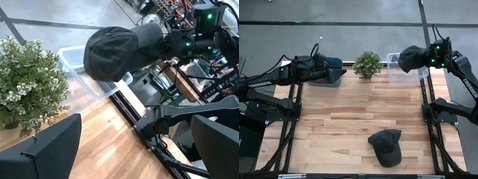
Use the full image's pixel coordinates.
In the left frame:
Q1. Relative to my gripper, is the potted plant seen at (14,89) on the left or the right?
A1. Left, as far as I can tell.

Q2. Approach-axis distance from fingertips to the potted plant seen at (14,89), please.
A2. 20.2 centimeters or so.

